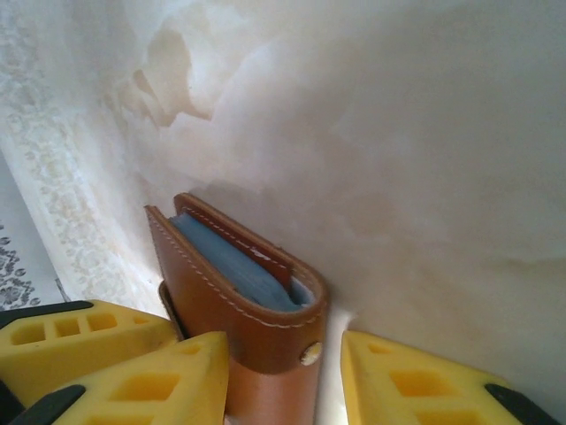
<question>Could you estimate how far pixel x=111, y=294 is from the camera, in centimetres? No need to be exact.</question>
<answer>Its depth is about 30 cm.</answer>
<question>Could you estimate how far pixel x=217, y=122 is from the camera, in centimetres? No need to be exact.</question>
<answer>Its depth is about 10 cm.</answer>
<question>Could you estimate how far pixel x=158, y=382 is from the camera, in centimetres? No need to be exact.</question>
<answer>Its depth is about 7 cm.</answer>
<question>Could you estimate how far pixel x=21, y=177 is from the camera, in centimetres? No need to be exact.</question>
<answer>Its depth is about 43 cm.</answer>
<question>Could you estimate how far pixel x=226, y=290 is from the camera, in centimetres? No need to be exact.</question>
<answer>Its depth is about 9 cm.</answer>
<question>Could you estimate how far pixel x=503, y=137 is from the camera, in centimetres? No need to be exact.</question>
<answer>Its depth is about 5 cm.</answer>
